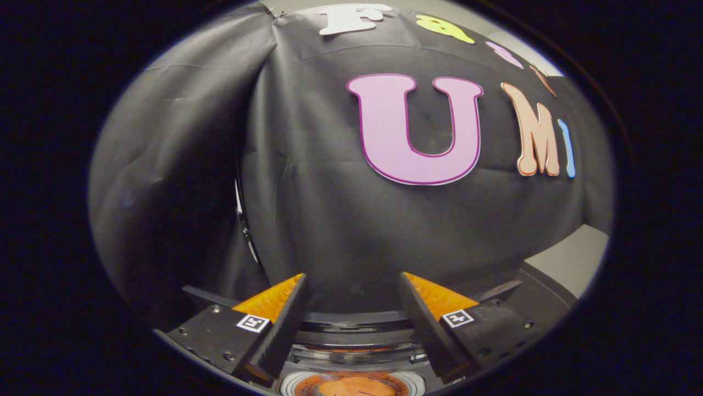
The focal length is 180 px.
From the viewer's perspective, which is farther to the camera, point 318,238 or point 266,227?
point 318,238

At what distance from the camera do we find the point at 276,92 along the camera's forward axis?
29.5 centimetres

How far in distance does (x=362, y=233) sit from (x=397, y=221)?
0.082m

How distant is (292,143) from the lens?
349mm

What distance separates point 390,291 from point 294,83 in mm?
651

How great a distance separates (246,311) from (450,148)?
16.37 inches

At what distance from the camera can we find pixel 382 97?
0.313 meters

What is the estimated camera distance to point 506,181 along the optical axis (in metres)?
0.316

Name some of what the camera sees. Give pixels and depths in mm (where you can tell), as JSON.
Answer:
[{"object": "washing machine", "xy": [351, 330]}, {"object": "lid", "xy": [351, 355]}, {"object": "black cloth wall", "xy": [330, 220], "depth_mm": 387}]

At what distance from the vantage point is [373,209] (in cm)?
37.9

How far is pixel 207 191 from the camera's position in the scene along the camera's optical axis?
21.2cm

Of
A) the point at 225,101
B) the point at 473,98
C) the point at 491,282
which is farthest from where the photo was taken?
the point at 491,282

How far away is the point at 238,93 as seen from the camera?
0.676 feet

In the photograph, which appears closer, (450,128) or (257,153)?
(257,153)

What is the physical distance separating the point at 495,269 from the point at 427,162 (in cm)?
42.0

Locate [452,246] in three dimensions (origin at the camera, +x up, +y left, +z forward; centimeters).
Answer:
(-11.3, -23.0, 38.1)

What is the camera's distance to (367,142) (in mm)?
349

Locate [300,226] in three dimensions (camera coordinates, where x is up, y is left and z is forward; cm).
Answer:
(-5.3, 12.1, 37.2)
